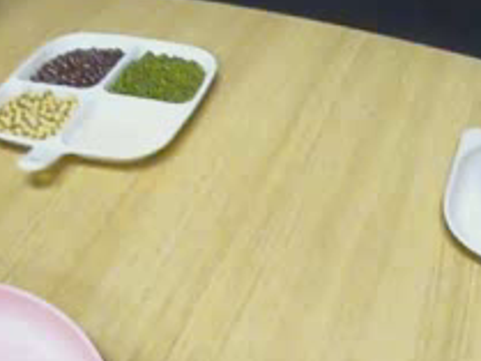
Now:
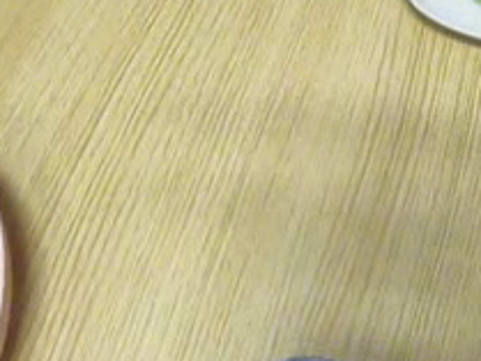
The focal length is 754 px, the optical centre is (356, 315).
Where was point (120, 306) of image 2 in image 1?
out of view
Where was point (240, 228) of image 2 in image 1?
out of view
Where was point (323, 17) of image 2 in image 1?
[379, 241]
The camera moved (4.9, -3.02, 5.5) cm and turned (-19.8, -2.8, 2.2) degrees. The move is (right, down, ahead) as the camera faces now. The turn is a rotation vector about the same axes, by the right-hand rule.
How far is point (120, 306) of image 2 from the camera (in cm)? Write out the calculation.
Same point in image 1: out of view, so can't triangulate
Estimated depth: about 31.2 cm
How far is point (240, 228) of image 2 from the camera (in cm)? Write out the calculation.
Same point in image 1: out of view, so can't triangulate
Estimated depth: about 32.8 cm
